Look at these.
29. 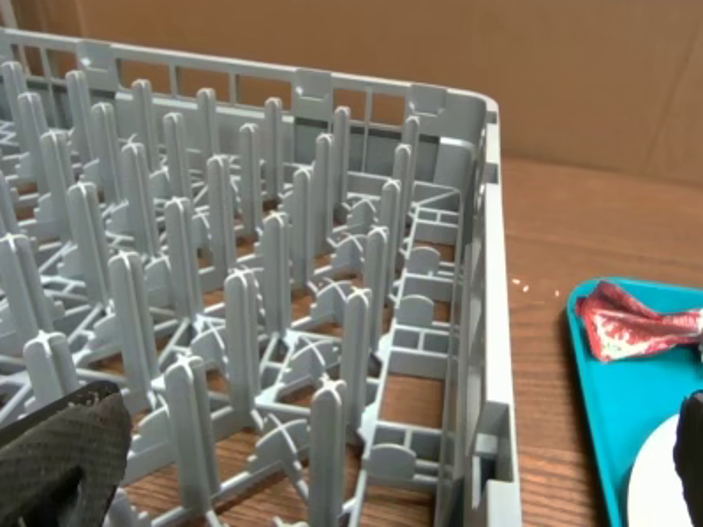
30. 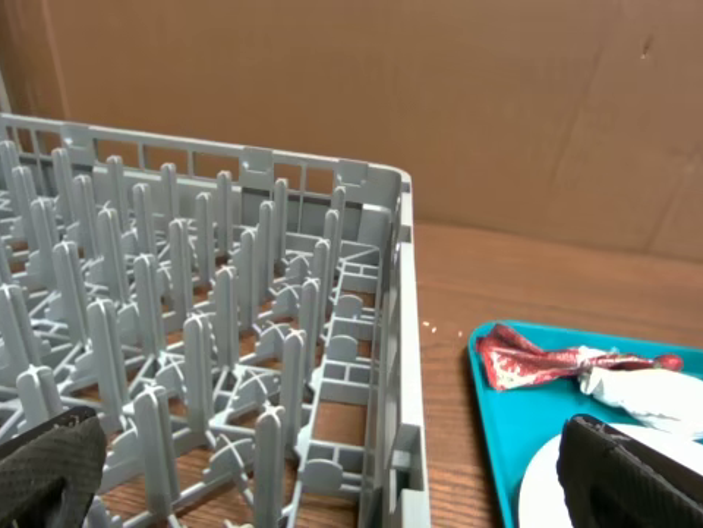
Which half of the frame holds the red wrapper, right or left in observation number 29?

Right.

